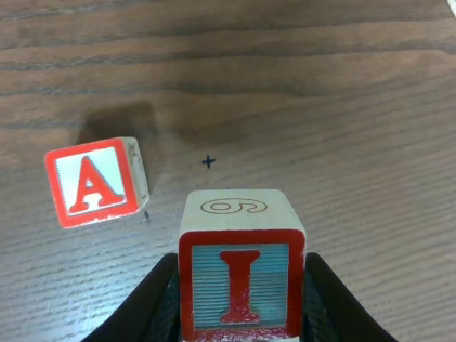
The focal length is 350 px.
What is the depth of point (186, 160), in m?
0.17
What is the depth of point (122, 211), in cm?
13.3
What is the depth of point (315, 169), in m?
0.17
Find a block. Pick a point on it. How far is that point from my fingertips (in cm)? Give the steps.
Where the fingertips would meet: pixel (235, 271), depth ≈ 9.5 cm
Block: pixel (242, 238), depth ≈ 8.0 cm
Ahead = object depth - fingertip depth = 8.0 - 9.5 = -1.5 cm
Right of the fingertips ≈ 0.2 cm
Down from the fingertips ≈ -1.3 cm
Total distance = √(ahead² + right² + down²) = √((-1.5)² + 0.2² + (-1.3)²) = 2.0 cm
